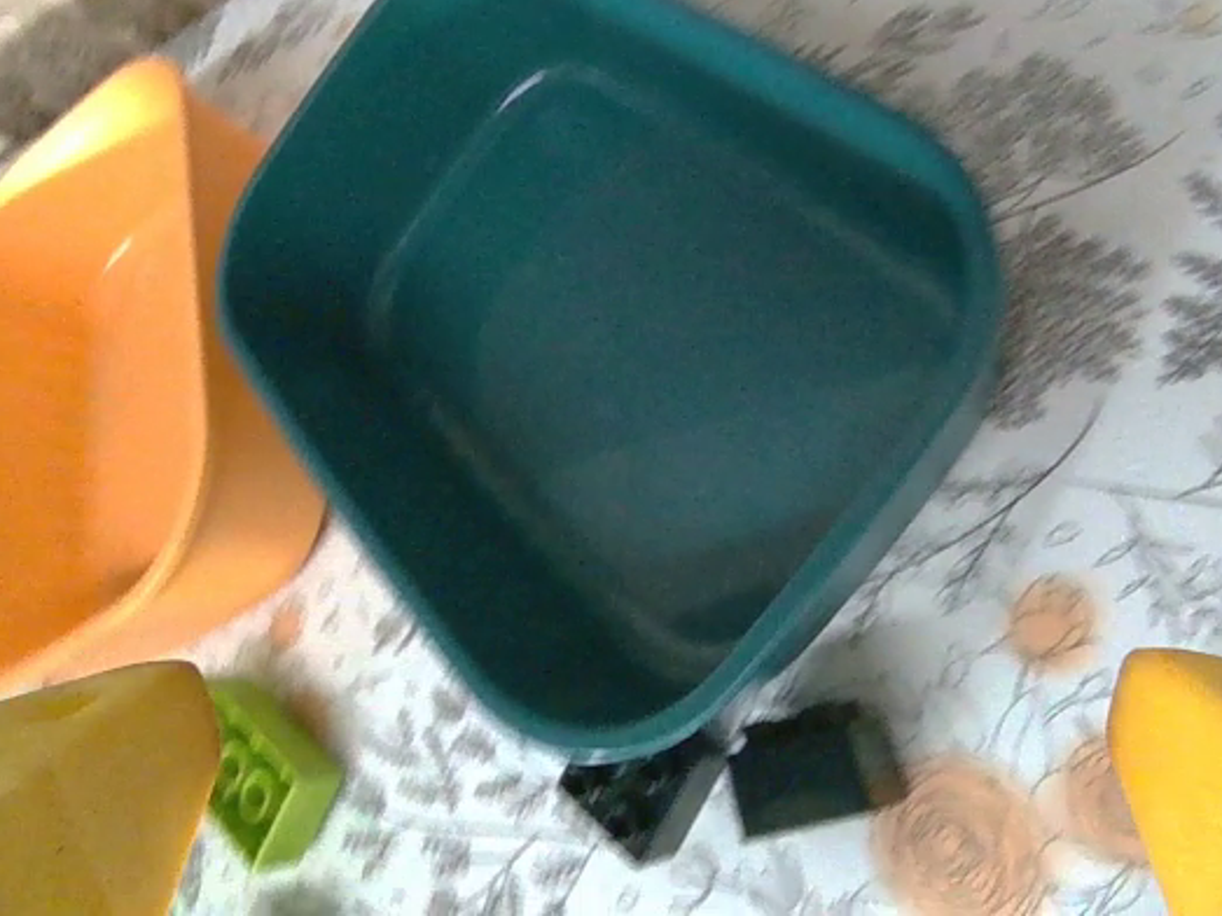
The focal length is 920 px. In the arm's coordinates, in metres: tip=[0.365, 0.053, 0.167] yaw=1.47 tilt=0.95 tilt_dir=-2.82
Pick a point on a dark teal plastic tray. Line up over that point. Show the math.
Dark teal plastic tray: pixel (606, 302)
Where the gripper would land: (978, 713)
Gap right in the image ≈ -0.099 m
Gap up in the image ≈ 0.130 m
Image right, in the arm's axes = (cos(yaw), sin(yaw)) = (cos(1.47), sin(1.47)) = (0.101, 0.995)
Image up, in the arm's axes = (-sin(yaw), cos(yaw)) = (-0.995, 0.101)
Move = gap right * image right + gap up * image up = -0.099 * (0.101, 0.995) + 0.130 * (-0.995, 0.101) = (-0.139, -0.085) m
Goal = tip + move = (0.365, 0.053) + (-0.139, -0.085) = (0.226, -0.032) m
Length of the move = sqrt((-0.139)^2 + (-0.085)^2) = 0.163 m
Lined up to begin with (within 0.02 m)? 0.163 >= 0.02, so no
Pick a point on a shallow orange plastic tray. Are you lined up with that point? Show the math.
Shallow orange plastic tray: pixel (122, 501)
Where the gripper would land: (978, 713)
Gap right in the image ≈ -0.349 m
Gap up in the image ≈ 0.096 m
Image right, in the arm's axes = (cos(yaw), sin(yaw)) = (cos(1.47), sin(1.47)) = (0.101, 0.995)
Image up, in the arm's axes = (-sin(yaw), cos(yaw)) = (-0.995, 0.101)
Move = gap right * image right + gap up * image up = -0.349 * (0.101, 0.995) + 0.096 * (-0.995, 0.101) = (-0.131, -0.338) m
Goal = tip + move = (0.365, 0.053) + (-0.131, -0.338) = (0.234, -0.285) m
Length of the move = sqrt((-0.131)^2 + (-0.338)^2) = 0.362 m
Lined up (within 0.02 m)? 0.362 >= 0.02, so no
